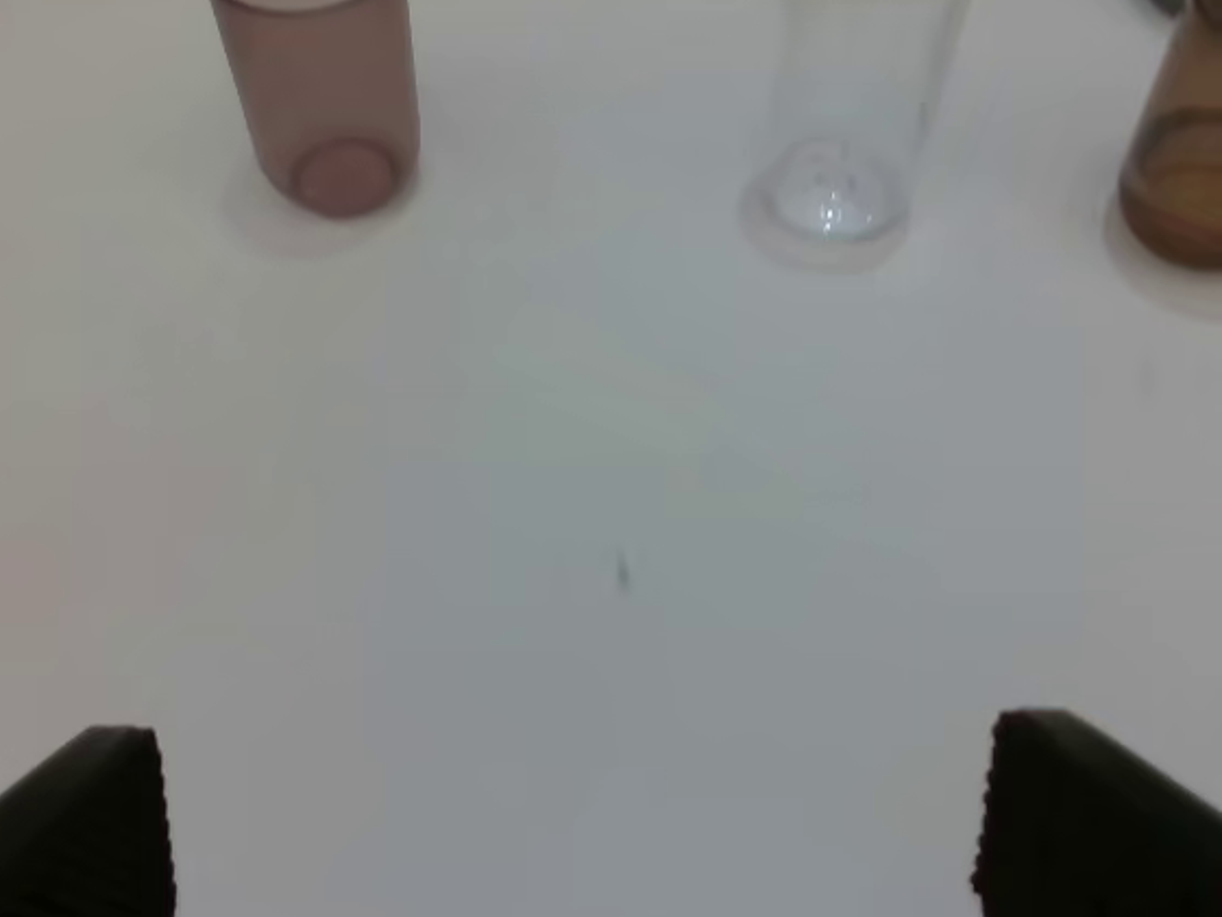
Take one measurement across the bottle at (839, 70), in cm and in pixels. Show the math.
True size ~ 5.8 cm
Opposite edges: (780, 62), (944, 85)
Size in pixels = sqrt((944 - 780)**2 + (85 - 62)**2) = 166 px
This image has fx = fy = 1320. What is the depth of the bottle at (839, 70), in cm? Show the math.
Depth = focal length * true size / size in pixels = 1320 * 5.8 / 166 = 46.1 cm
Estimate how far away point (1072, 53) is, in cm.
55.3
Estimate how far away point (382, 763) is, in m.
0.366
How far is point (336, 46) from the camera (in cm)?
44.7
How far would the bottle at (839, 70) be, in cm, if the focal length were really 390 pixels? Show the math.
Depth = focal length * true size / size in pixels = 390 * 5.8 / 166 = 13.6 cm
